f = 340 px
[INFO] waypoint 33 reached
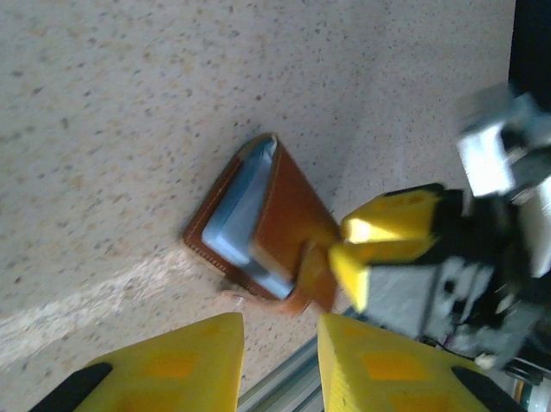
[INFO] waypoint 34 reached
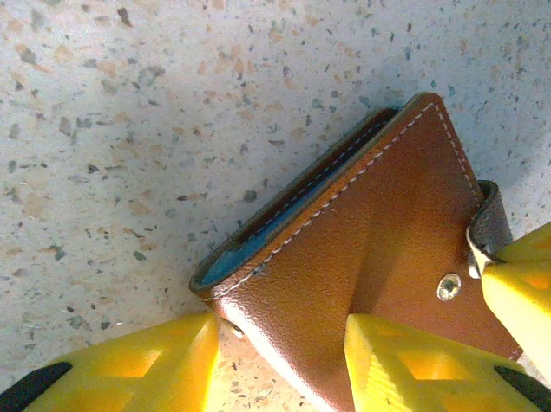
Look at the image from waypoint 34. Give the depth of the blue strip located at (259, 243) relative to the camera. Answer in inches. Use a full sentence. The z-distance from the camera to the blue strip located at (259, 243) is 3.1 in.
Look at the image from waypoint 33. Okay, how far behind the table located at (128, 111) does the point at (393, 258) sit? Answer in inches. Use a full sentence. The front-to-back separation from the table located at (128, 111) back to the point at (393, 258) is 0.9 in.
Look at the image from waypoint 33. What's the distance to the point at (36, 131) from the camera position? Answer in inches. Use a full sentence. The z-distance from the camera to the point at (36, 131) is 5.1 in.
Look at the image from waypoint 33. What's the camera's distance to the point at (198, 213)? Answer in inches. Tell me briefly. The scene depth at the point at (198, 213) is 7.2 in.
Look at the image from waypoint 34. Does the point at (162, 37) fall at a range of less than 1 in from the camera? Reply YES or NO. NO
